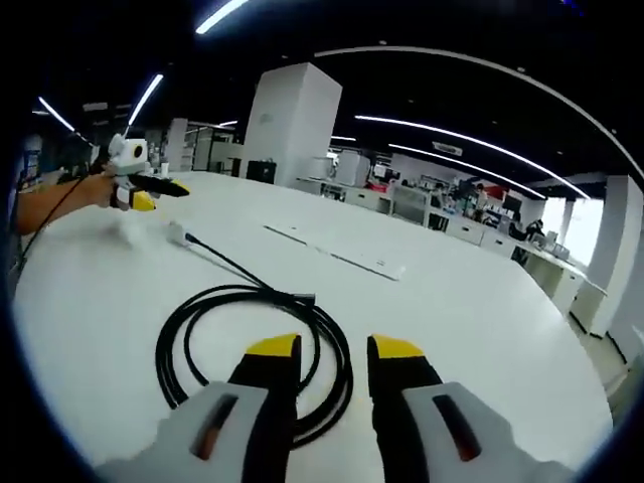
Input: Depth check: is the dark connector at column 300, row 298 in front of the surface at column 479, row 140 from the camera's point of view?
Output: Yes
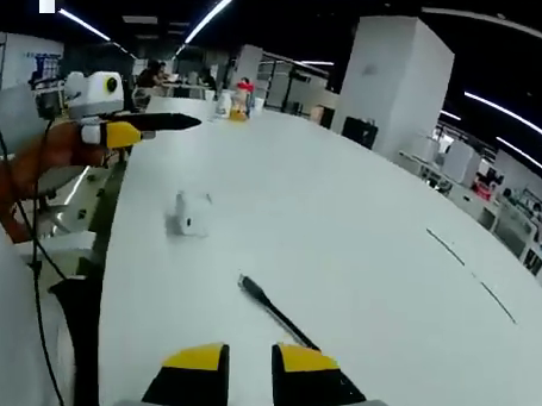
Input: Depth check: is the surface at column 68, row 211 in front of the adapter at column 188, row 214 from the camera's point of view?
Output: No
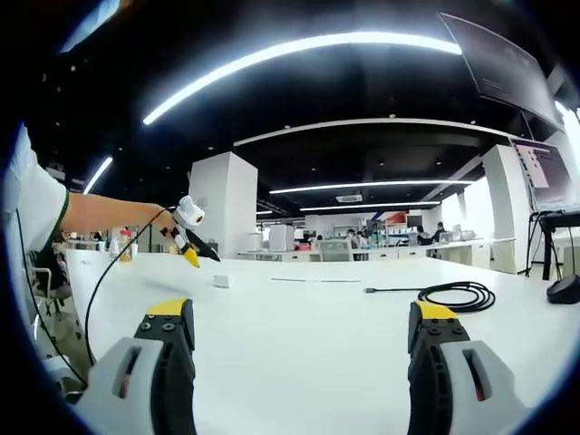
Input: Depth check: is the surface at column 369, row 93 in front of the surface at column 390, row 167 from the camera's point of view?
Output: Yes
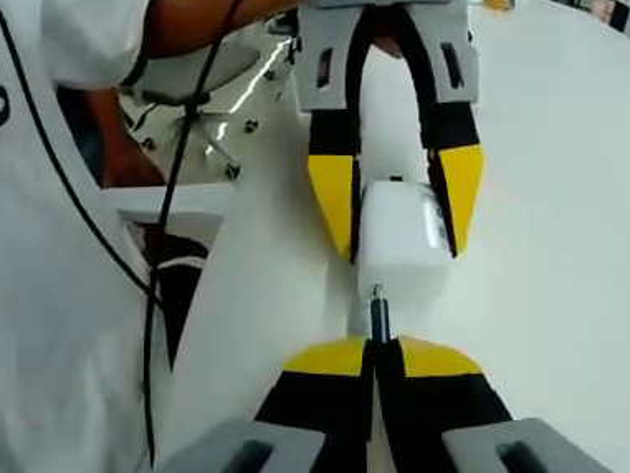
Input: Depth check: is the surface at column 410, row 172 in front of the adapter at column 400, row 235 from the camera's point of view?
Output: No
